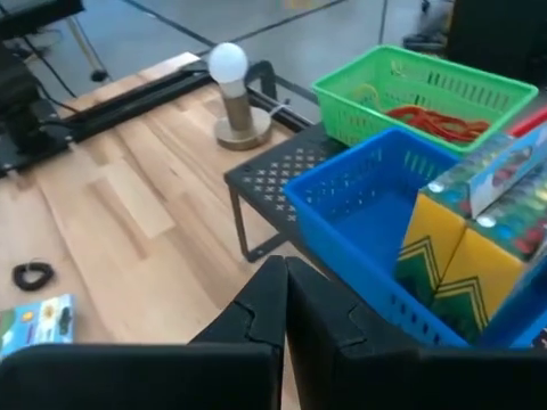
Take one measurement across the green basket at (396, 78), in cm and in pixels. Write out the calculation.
Real span ≈ 16.1 cm
Opposite edges: (315, 91), (522, 108)
Span in pixels = sqrt((522 - 315)^2 + (108 - 91)^2) = 208 px
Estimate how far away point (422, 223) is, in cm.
17.9
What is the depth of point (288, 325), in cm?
9.0
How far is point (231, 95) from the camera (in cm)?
56.2
